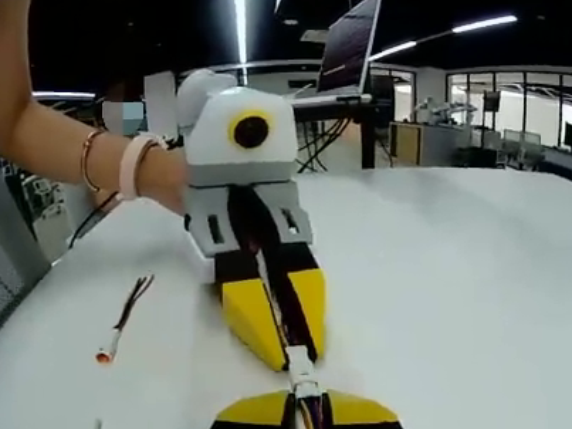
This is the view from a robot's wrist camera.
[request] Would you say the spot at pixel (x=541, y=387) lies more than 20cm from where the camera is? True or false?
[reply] false
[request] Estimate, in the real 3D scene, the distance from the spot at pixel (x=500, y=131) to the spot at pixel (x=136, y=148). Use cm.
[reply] 605.5cm
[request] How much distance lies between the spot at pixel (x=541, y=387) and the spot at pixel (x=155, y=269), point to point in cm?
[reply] 30.2cm
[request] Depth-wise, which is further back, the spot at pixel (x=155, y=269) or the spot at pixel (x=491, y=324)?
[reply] the spot at pixel (x=155, y=269)
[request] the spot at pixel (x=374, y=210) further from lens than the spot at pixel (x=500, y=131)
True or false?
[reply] false
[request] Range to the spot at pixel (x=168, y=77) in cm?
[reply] 552.5cm
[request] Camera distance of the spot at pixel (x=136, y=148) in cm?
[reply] 24.3cm
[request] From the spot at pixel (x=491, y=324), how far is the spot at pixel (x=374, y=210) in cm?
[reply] 22.6cm
